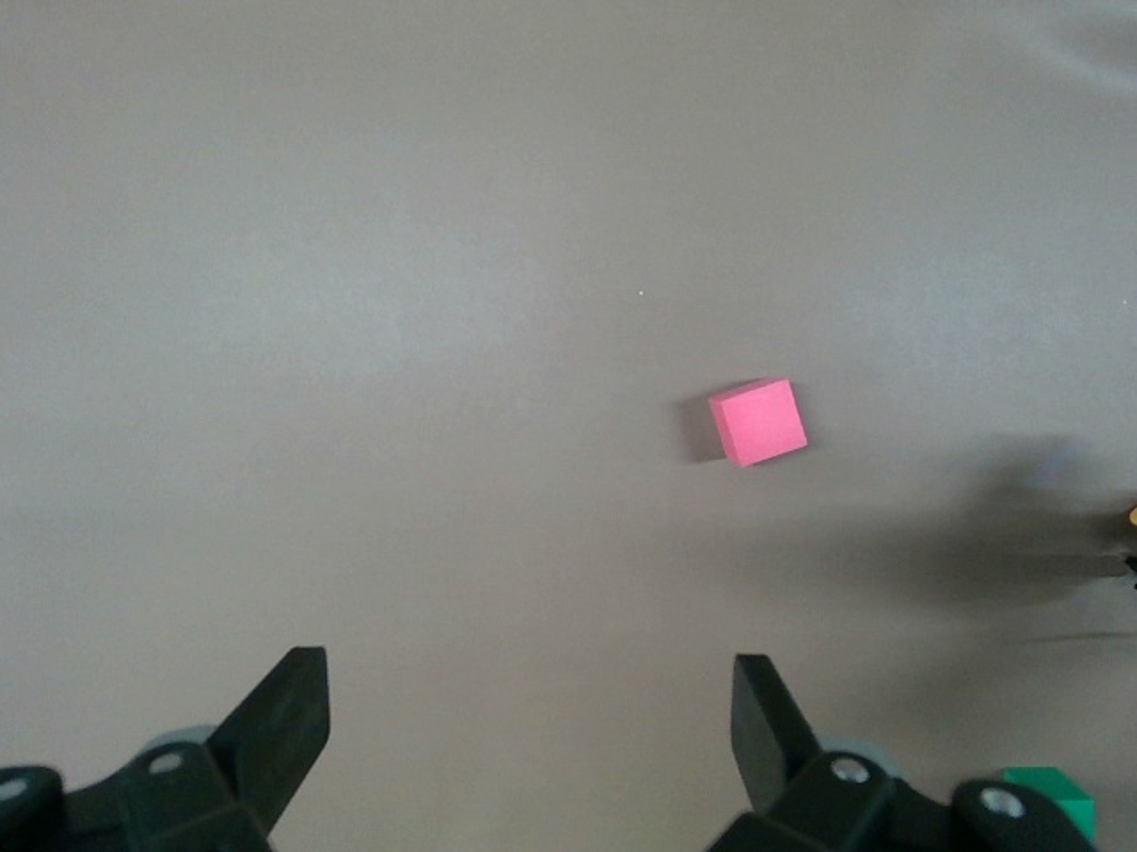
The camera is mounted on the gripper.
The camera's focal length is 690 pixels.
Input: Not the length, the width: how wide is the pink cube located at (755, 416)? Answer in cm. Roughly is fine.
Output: Approximately 7 cm
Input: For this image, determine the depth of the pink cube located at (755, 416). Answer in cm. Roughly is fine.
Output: Approximately 58 cm
